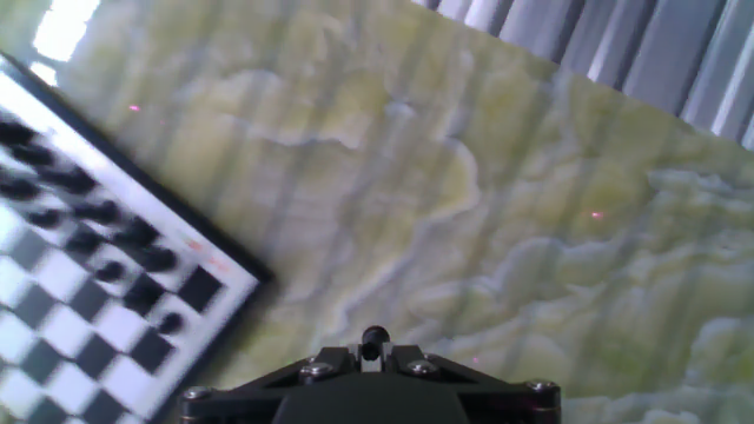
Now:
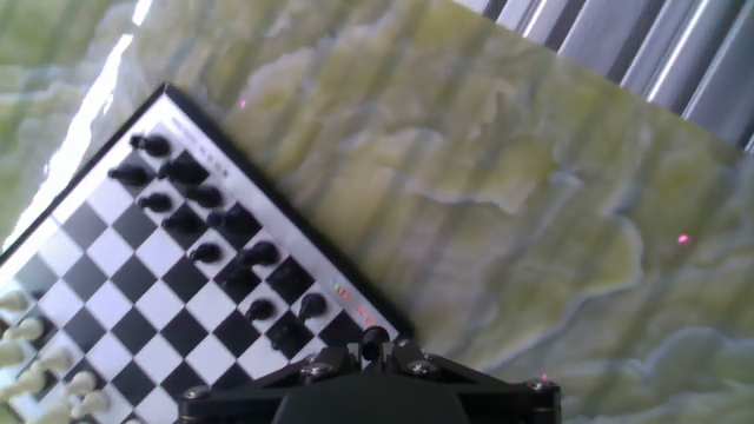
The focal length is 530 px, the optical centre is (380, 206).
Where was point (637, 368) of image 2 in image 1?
[487, 284]
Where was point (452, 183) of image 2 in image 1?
[295, 125]
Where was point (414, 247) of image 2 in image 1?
[264, 193]
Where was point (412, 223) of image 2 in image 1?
[260, 168]
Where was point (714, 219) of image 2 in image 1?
[539, 134]
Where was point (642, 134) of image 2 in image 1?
[467, 60]
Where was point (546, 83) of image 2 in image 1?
[373, 18]
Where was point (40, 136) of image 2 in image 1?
out of view
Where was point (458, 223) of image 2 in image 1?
[305, 163]
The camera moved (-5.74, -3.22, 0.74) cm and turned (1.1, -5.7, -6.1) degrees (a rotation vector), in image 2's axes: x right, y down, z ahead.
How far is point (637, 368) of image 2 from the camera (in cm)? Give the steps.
In image 1: (487, 284)
Lens distortion: small
With the camera's turn undone = (487, 284) rotated by (-1.1, 5.7, 6.1) degrees = (534, 311)
Shift in x = 534 - 637 = -103 px
Pixels from centre = 534 - 380 = 154 px
Depth = (focal length * move right - pixels from centre * move ahead) / shift = (530 * (-5.74) - 154 * 0.74) / (-103) = (-3042.2 - 113.96) / (-103) = -3156.16 / (-103) = 30.6 cm
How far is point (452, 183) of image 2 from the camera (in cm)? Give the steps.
In image 1: (295, 125)
Lens distortion: small
With the camera's turn undone = (295, 125) rotated by (-1.1, 5.7, 6.1) degrees = (357, 130)
Shift in x = 357 - 452 = -95 px
Pixels from centre = 357 - 380 = -23 px
Depth = (focal length * move right - pixels from centre * move ahead) / shift = (530 * (-5.74) - (-23) * 0.74) / (-95) = (-3042.2 - (-17.02)) / (-95) = -3025.18 / (-95) = 31.8 cm
